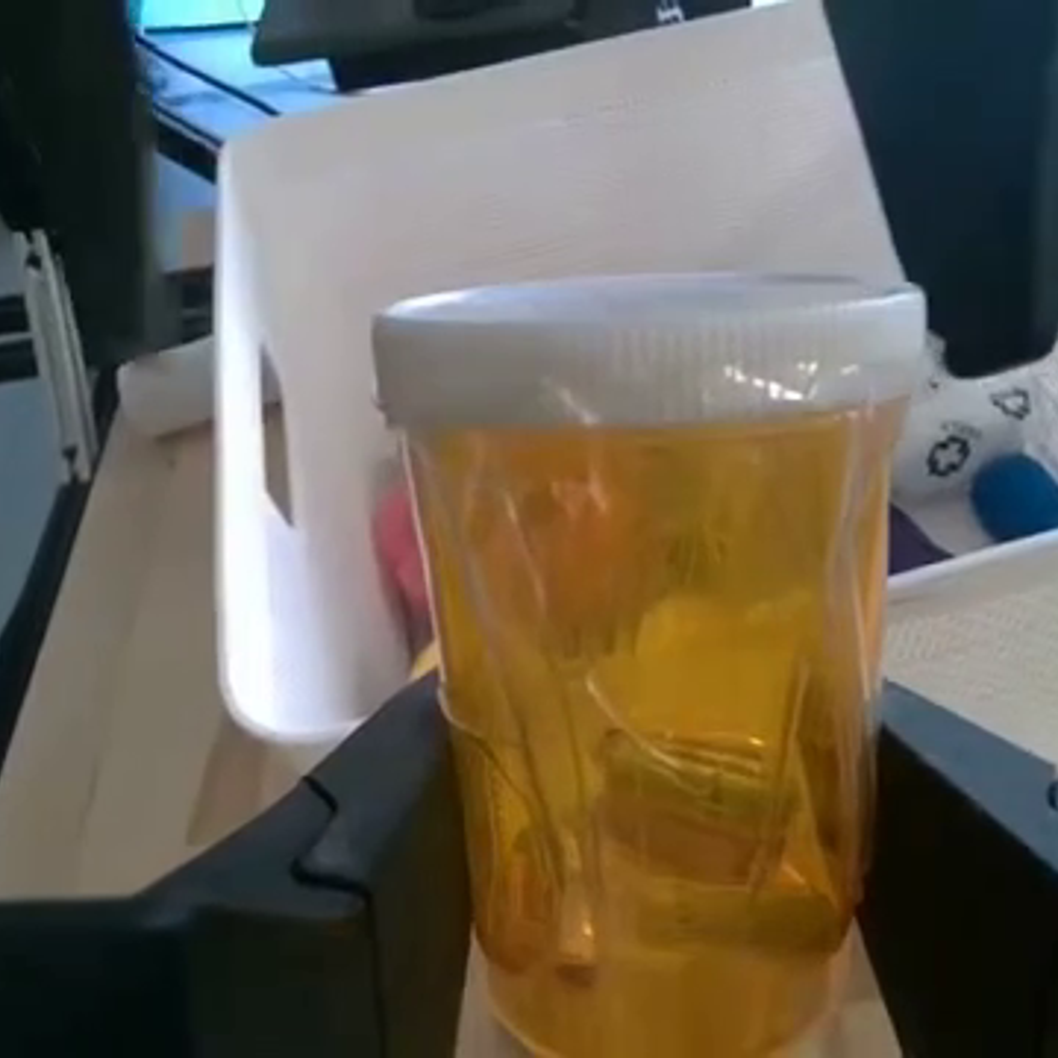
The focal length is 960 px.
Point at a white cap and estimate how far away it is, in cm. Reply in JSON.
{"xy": [621, 351], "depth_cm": 6.6}
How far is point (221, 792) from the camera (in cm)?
44.4
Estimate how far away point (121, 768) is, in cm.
45.7
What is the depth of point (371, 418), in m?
0.455
